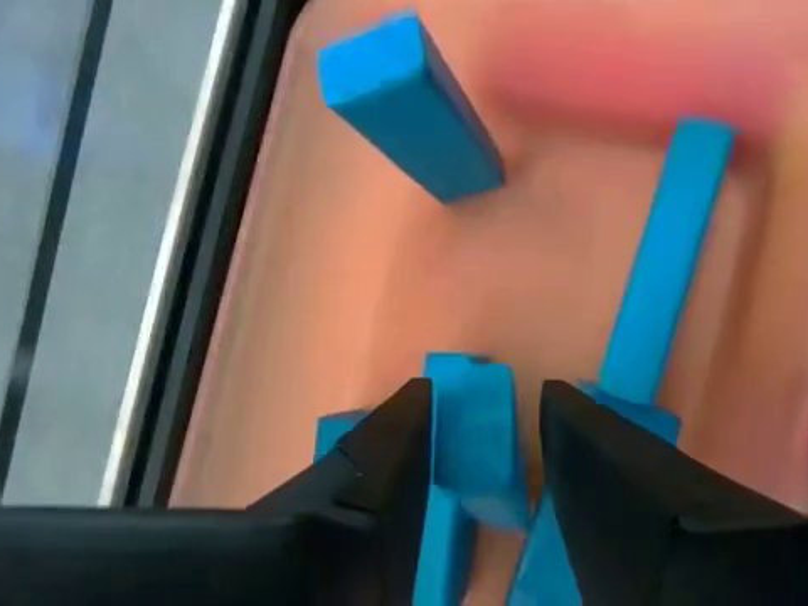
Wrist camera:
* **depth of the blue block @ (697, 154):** 132 mm
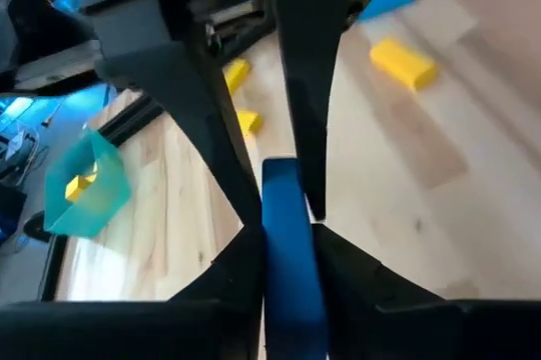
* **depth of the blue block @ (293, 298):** 75 mm
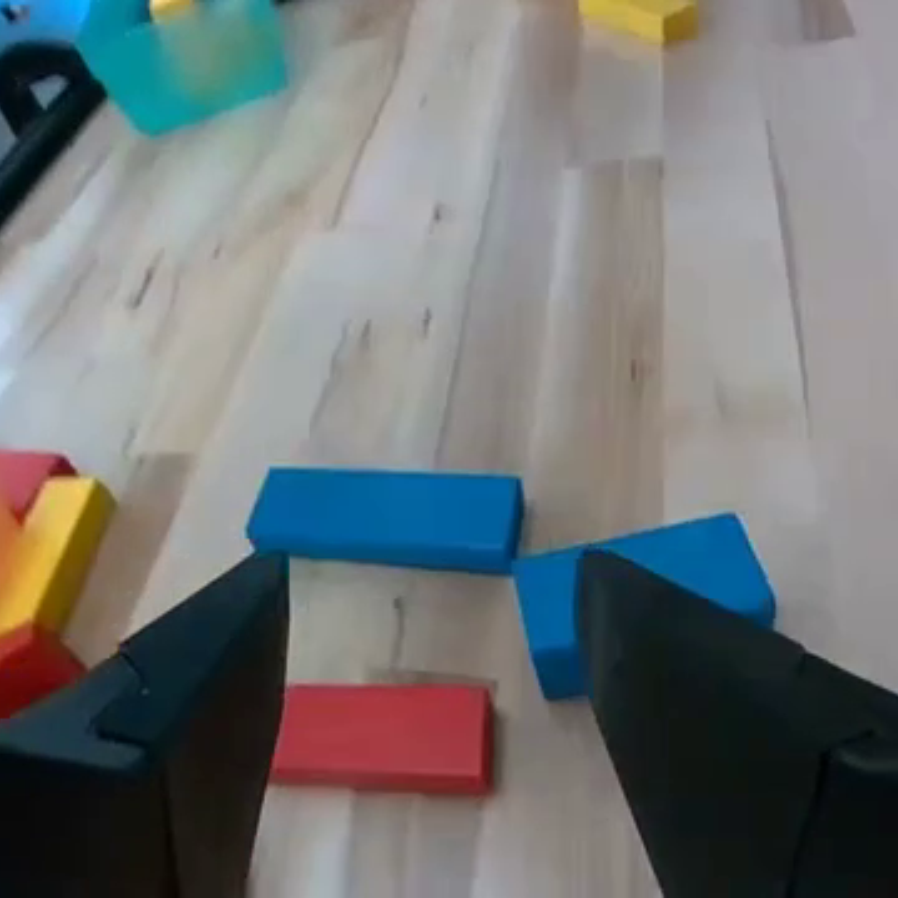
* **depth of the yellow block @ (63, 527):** 303 mm
